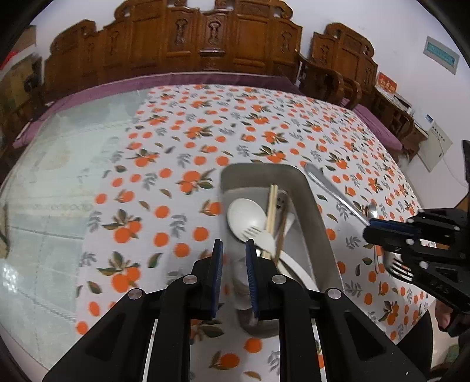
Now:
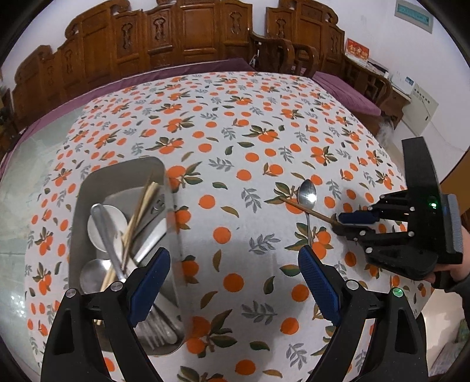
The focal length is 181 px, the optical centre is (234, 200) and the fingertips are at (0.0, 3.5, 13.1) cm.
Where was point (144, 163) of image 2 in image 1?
[280, 169]
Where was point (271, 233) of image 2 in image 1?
[356, 236]
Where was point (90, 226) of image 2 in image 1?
[232, 215]
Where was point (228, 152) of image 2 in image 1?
[321, 172]
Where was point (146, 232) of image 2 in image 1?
[282, 226]
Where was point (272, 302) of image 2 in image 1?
[360, 282]
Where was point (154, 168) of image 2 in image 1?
[290, 176]
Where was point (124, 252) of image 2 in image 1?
[274, 240]
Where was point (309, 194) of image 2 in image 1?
[374, 212]
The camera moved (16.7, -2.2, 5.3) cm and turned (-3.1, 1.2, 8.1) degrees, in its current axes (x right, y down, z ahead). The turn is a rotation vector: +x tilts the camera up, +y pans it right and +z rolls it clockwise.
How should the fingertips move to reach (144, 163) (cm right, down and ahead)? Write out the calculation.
Same point in image 1: (280, 169)
Lens distortion: too large to triangulate
Depth: about 19.9 cm
Right of the camera: about -11.1 cm
Down from the camera: about -4.4 cm
Offset = (right, down, depth) - fingertips = (-11.1, -4.4, 19.9) - (0.0, 3.5, 13.1) = (-11.1, -7.9, 6.8) cm
Between the fingers? no
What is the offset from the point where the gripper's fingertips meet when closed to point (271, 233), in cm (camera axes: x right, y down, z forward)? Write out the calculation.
Same point in image 1: (356, 236)
Lens distortion: too large to triangulate
Depth: about 21.3 cm
Right of the camera = (x - centre x) * depth / focal length = (271 - 234) * 21.3 / 181 = 4.4 cm
Down from the camera = (y - centre y) * depth / focal length = (233 - 200) * 21.3 / 181 = 3.9 cm
Offset = (right, down, depth) - fingertips = (4.4, 3.9, 21.3) - (0.0, 3.5, 13.1) = (4.4, 0.4, 8.2) cm
Between the fingers? no
